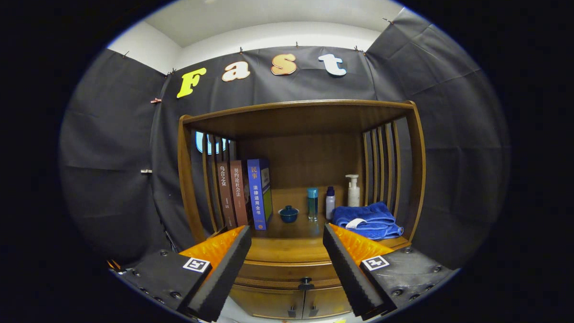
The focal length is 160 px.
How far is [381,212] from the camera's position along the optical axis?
0.406m

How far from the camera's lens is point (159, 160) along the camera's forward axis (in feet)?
3.666

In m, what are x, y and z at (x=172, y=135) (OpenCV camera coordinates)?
(-1.050, -0.272, 1.136)

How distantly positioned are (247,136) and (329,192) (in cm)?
42.1

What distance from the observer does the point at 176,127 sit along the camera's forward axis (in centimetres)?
114.1

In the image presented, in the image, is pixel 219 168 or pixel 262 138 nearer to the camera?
pixel 219 168

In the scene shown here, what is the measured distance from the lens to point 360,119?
41.5 centimetres

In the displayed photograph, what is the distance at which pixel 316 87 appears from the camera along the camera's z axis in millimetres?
1039

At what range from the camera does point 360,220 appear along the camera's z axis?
379 millimetres

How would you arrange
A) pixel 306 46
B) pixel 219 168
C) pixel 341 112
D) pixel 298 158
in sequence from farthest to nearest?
pixel 306 46
pixel 298 158
pixel 219 168
pixel 341 112

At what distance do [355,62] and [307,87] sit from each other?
1.919 ft

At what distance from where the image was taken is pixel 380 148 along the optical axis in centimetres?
50.3

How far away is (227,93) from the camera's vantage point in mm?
1142

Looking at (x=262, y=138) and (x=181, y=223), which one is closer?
(x=262, y=138)

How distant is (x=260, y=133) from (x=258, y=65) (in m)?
1.015

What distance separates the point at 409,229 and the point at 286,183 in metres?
0.535

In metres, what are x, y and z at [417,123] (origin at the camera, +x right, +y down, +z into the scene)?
(0.312, -0.106, 0.268)

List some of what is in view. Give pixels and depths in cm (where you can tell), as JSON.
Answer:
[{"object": "small dark knob", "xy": [306, 284]}, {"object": "slatted wooden hutch", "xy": [302, 110], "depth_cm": 33.3}, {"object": "folded blue towel", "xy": [366, 220], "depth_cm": 37.7}, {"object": "countertop", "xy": [288, 248], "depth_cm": 35.8}, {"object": "white pump bottle", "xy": [354, 190], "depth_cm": 57.0}, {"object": "small blue lidded cup", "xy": [288, 213], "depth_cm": 56.2}]
